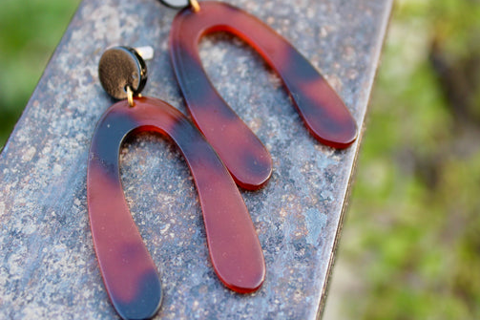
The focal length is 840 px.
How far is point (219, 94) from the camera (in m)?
0.197
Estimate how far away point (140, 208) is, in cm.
18.2
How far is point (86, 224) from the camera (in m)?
0.180
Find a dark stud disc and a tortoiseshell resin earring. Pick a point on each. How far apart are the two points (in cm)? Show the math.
Dark stud disc: pixel (122, 72), depth ≈ 18.9 cm
Tortoiseshell resin earring: pixel (270, 49), depth ≈ 20.3 cm
Gap across the image ≈ 3.4 cm
Depth gap = 20.3 - 18.9 = 1.4 cm
Total distance = √(gap across the image² + depth gap²) = √(3.4² + 1.4²) = 3.7 cm
